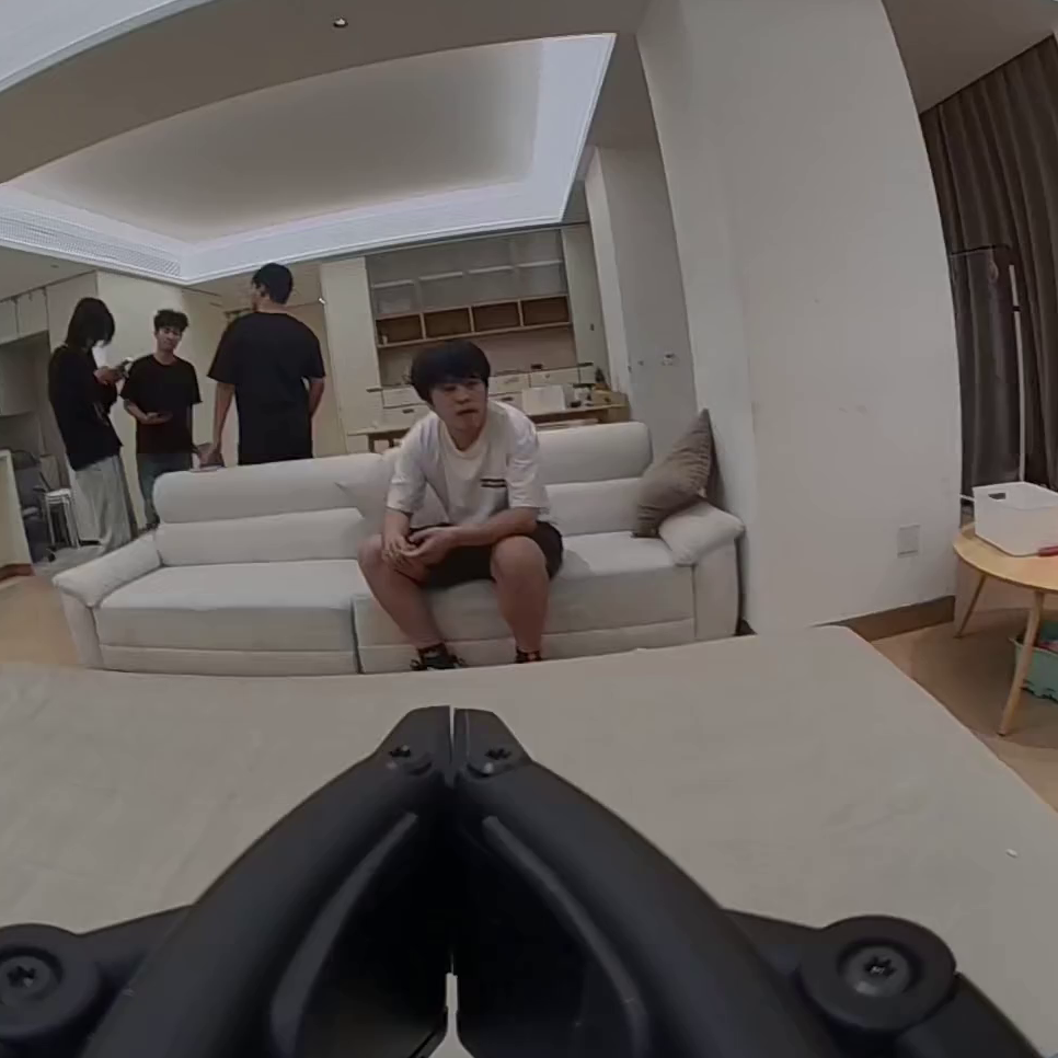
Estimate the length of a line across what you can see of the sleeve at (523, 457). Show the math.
Actual span ≈ 28.0 cm
Edges: (519, 415), (528, 507)
Span in the image = √((528 - 519)² + (507 - 415)²) = 92 px
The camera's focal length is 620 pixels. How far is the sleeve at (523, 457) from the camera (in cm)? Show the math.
Distance from the camera = focal length · actual span / span in the image = 620 · 28.0 / 92 = 188.7 cm
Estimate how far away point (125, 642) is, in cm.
227.9
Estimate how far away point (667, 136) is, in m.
2.066
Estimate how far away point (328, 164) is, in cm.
420.9
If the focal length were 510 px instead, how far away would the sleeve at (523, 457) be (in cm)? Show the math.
Distance from the camera = focal length · actual span / span in the image = 510 · 28.0 / 92 = 155.2 cm
